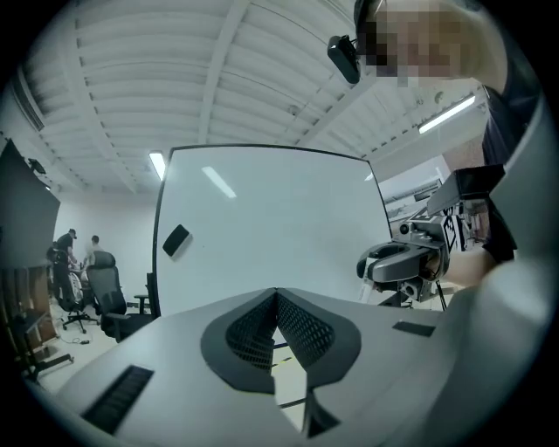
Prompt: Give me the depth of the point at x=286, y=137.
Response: 1.96 metres

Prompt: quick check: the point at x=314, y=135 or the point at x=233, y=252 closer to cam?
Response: the point at x=233, y=252

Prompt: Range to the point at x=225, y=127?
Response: 1.61 metres

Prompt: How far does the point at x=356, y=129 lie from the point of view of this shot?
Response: 1.79 metres

